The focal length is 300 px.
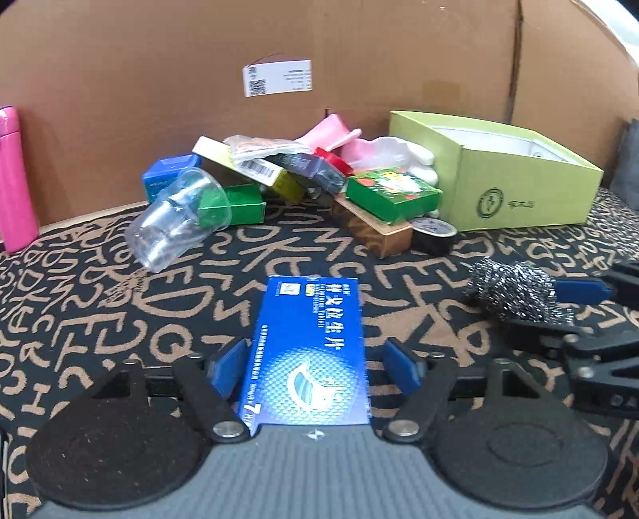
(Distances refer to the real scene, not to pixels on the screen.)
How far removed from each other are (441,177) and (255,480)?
280 millimetres

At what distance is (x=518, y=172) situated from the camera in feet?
0.76

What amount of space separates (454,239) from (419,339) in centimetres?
11.0

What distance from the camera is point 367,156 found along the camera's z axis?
339 mm

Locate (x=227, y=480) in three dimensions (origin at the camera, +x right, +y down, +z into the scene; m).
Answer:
(-0.016, 0.038, 0.042)

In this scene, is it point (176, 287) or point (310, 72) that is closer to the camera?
point (176, 287)

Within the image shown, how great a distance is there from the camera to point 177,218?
214 millimetres

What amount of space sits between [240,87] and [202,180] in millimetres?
159

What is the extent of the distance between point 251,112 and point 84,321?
0.29 m

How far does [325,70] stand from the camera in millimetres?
305

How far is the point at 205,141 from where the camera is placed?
28.9cm

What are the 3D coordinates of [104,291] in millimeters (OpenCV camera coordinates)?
(-171, 18, 196)

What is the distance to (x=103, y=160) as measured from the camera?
0.30 metres

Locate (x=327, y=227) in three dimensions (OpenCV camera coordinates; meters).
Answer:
(0.011, -0.039, 0.273)

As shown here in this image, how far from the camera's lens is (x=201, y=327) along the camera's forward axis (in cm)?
17.6

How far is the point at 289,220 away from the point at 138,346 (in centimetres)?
17.9

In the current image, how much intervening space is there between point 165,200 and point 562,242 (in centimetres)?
42.0

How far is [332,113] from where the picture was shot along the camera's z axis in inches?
13.52

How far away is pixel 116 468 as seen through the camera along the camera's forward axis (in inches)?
1.47

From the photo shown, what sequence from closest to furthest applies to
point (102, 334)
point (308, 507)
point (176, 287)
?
point (308, 507)
point (102, 334)
point (176, 287)

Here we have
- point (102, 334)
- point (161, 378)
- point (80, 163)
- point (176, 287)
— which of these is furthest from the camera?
point (80, 163)

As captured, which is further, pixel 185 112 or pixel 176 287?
pixel 185 112
